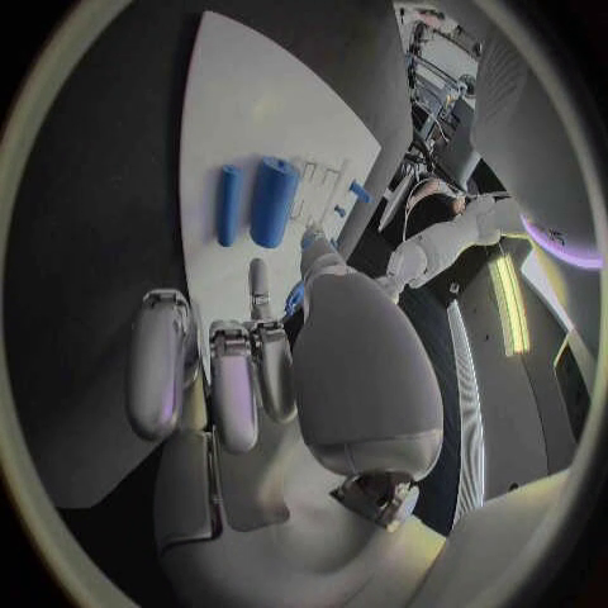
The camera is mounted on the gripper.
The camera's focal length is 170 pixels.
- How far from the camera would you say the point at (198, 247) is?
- The distance between the camera and the point at (198, 247) comes out to 11.8 cm.
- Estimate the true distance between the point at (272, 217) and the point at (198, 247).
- The 3D distance between the point at (272, 217) and the point at (198, 247) comes to 6.4 cm.
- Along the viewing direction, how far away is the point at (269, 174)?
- Looking through the camera, the point at (269, 174) is about 11.2 cm away.
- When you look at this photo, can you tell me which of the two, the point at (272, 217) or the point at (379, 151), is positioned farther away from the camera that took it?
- Comparing the point at (272, 217) with the point at (379, 151), the object at greater depth is the point at (379, 151).
